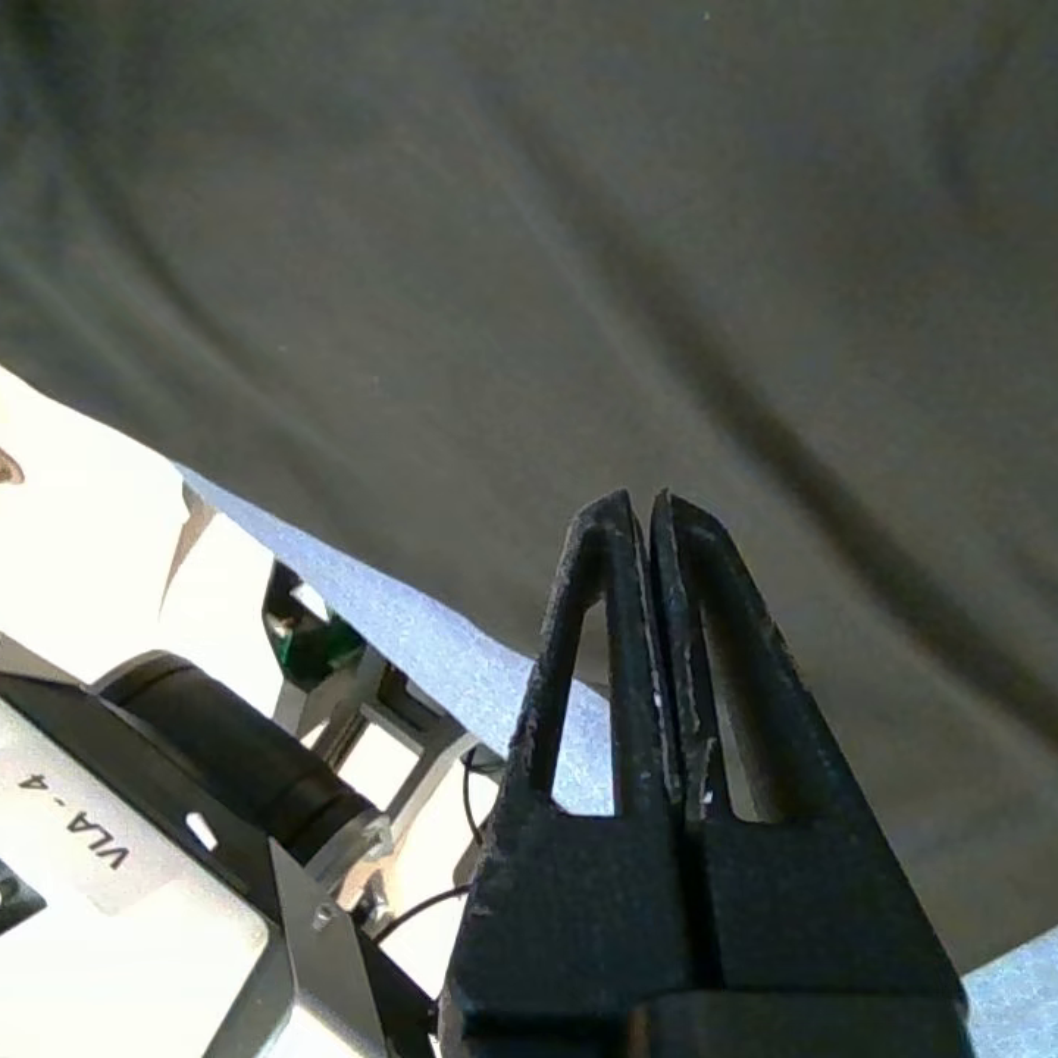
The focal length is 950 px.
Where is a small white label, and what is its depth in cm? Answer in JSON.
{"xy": [24, 781], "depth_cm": 43.0}
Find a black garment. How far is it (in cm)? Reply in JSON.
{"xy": [998, 284], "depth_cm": 14.0}
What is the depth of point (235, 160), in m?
0.195
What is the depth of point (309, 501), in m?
0.242
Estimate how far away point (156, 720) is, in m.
0.539
